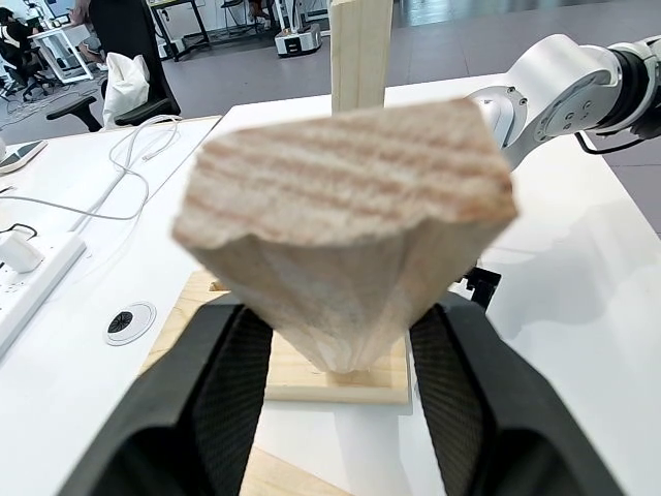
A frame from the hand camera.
Which one is more in the foreground, the surface at <585, 230> or the surface at <577, 405>?

It looks like the surface at <577, 405> is nearer.

What distance is the surface at <54, 182> from the camera at? Use centimetres.

It's about 66.3 cm away.

what depth is the surface at <302, 408> at
Use centimetres.

Somewhere near 25.6 cm.

Which one's nearer, the surface at <512, 142> or the surface at <142, 227>?

I'd say the surface at <512, 142>.

What's the 3D distance the surface at <585, 230> to the surface at <54, 182>? Use centimetres.

Somewhere around 93.8 cm.

At what distance from the camera does the surface at <305, 413> appear? Use centimetres.

25.4 cm or so.

